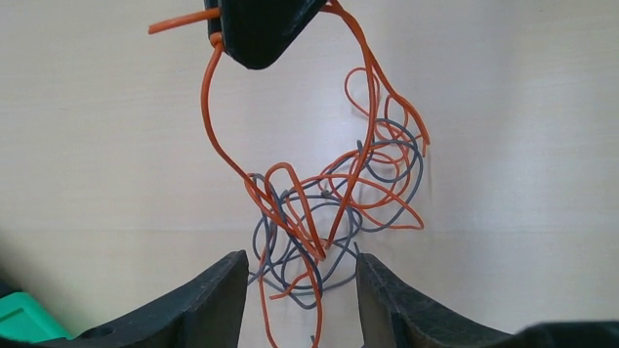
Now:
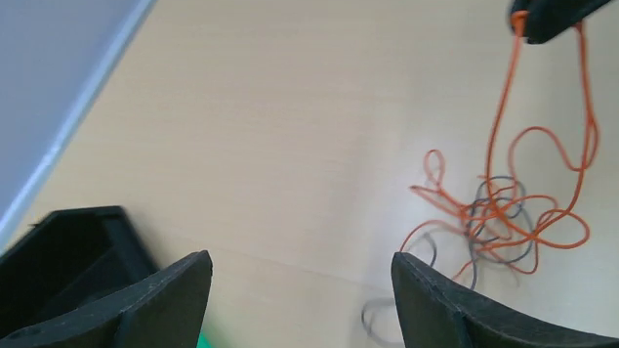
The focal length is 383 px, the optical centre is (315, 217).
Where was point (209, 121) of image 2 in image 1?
[31, 79]
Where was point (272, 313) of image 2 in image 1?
[155, 290]
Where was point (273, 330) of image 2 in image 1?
hidden
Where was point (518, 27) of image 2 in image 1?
moved
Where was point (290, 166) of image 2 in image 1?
[141, 114]
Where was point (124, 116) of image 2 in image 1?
out of view
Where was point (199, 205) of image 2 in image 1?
[42, 186]
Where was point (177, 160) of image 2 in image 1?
[2, 137]
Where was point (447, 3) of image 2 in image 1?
out of view
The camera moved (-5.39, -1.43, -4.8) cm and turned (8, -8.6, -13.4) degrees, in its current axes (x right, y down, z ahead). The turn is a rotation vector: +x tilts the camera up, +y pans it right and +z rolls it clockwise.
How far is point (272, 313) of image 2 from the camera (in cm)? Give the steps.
In image 1: (155, 290)
Lens distortion: small
Without the rotation = (155, 290) rotated by (-8, 8.6, 13.4) degrees = (197, 309)
Disparity in x = 197 - 272 = -75 px
Pixels from centre = 197 - 315 = -118 px
Depth = (focal length × move right - pixels from centre × move ahead) / disparity = (383 × (-5.39) - (-118) × (-4.8)) / (-75) = (-2064.37 - 566.4) / (-75) = -2630.77 / (-75) = 35.1 cm
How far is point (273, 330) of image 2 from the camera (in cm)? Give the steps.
In image 1: hidden, so can't triangulate
Depth ≈ 33.5 cm
